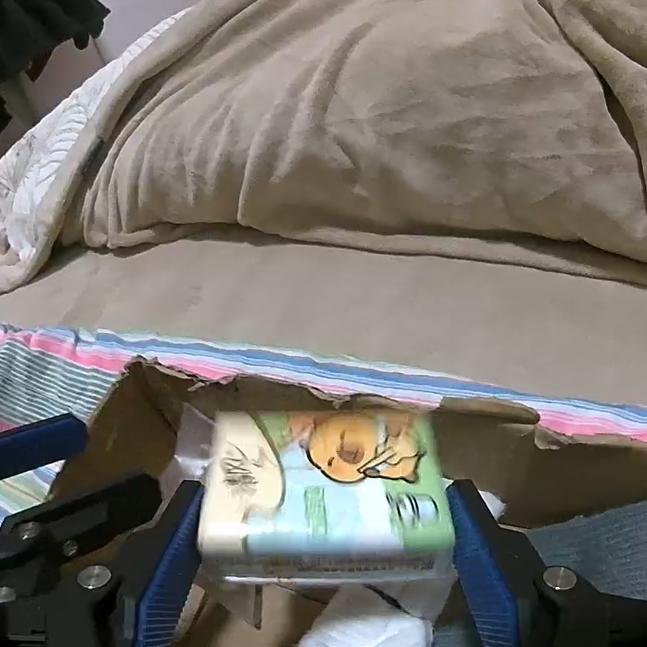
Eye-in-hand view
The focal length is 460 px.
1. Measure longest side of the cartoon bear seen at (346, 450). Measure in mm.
29mm
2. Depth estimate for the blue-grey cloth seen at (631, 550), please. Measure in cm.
12.2cm
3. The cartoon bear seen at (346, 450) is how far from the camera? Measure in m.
0.116m
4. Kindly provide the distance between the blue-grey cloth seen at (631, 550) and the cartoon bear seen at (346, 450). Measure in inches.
4.2in
